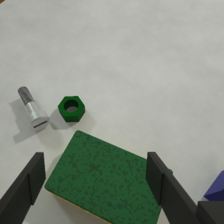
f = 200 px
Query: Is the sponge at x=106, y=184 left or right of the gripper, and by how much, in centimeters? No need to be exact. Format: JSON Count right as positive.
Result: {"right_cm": 1}
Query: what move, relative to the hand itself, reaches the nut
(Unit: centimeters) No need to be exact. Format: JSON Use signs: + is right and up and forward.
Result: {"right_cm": -3, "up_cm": 2, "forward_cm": 12}
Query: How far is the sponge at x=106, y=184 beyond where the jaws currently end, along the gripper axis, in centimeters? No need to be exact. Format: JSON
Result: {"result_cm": 4}
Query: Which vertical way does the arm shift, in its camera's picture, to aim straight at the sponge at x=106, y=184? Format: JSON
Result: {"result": "down"}
